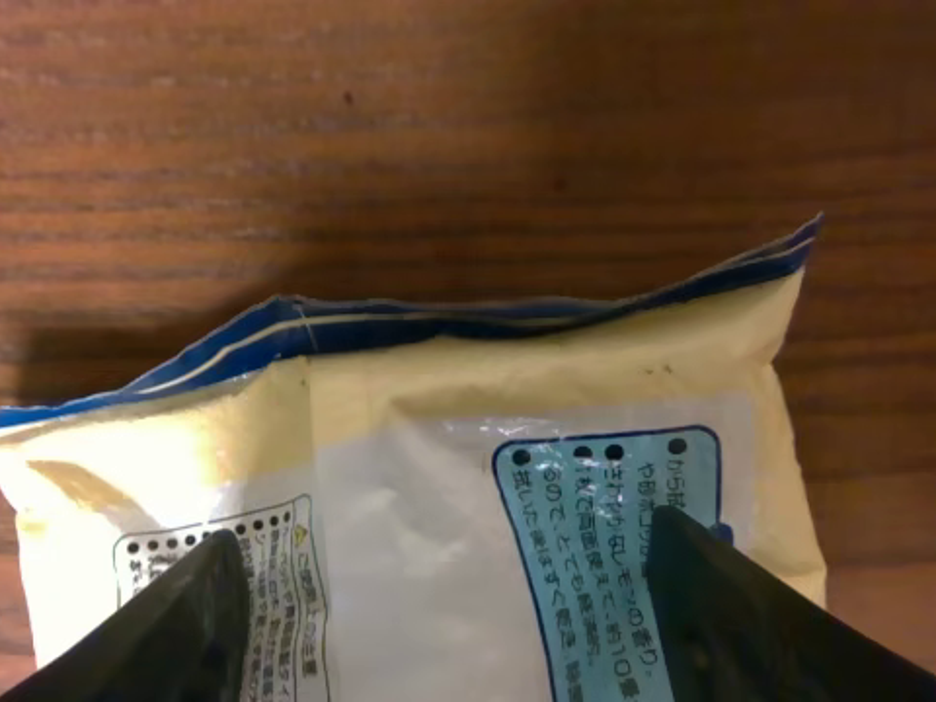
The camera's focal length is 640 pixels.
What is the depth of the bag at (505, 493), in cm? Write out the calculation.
Physical size ≈ 12.3 cm
Edges: (23, 563), (793, 452)
Size in the image = √((793 - 23)² + (563 - 452)²) = 778 px
Depth = focal length · physical size / size in the image = 640 · 12.3 / 778 = 10.1 cm
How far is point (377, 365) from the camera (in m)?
0.098
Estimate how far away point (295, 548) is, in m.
0.099
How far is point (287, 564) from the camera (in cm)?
9.9
